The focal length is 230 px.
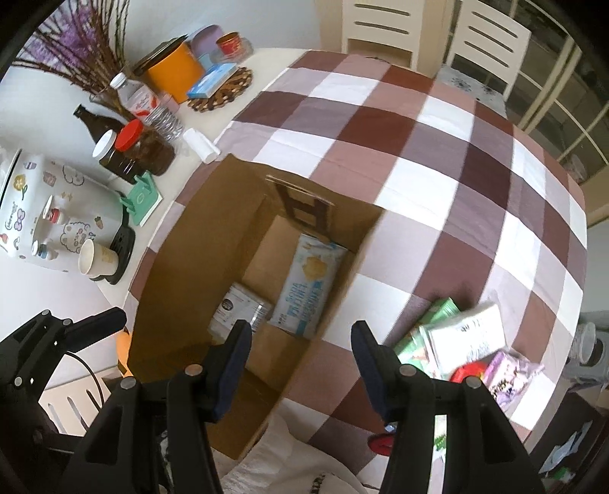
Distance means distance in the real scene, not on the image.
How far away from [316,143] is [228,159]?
218mm

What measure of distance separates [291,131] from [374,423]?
1.609 ft

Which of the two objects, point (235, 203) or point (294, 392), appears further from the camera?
point (294, 392)

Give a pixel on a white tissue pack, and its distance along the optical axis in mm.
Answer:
(468,334), 199 mm

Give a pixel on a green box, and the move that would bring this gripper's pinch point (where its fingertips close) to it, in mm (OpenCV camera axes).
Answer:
(438,315), offset (164, 26, 110)

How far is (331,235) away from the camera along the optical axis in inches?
10.01

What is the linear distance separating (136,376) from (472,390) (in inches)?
10.02

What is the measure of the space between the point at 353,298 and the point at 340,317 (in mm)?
31

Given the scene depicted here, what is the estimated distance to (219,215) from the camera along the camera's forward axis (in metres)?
0.222

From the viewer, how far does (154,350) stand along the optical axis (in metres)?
0.205

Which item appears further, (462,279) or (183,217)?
(462,279)

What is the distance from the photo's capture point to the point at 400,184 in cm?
31.8

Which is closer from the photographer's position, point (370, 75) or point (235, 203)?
point (235, 203)

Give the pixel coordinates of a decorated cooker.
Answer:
[45, 212]

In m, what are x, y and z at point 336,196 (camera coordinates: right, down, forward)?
(0.027, -0.048, 0.164)

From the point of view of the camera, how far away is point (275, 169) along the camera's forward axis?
0.574 ft

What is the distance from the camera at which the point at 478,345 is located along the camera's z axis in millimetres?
192

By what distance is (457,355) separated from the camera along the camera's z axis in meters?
0.201

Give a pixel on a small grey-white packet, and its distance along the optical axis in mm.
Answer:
(239,308), 287 mm

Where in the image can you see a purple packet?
[510,368]

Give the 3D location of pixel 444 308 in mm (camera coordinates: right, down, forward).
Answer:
(173, 55, 239)

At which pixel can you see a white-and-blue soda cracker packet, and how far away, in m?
(308, 288), 0.299 m

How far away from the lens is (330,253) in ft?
0.995
